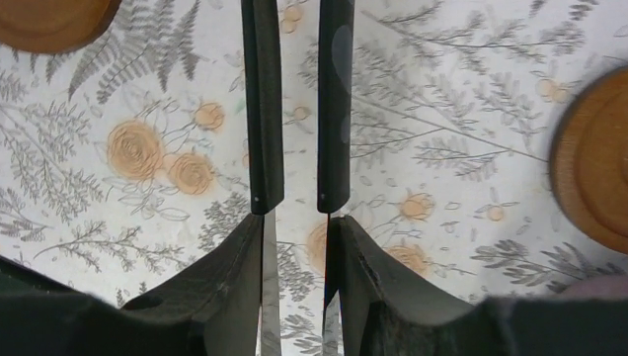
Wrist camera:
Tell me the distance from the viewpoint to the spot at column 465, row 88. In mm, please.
248 mm
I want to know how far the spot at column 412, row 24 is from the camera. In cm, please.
24.4 cm
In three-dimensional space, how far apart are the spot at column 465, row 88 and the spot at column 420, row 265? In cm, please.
11.1 cm
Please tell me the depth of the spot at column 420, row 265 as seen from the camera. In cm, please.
27.0 cm
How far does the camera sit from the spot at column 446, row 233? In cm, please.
26.4 cm
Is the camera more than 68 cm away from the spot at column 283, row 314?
nope
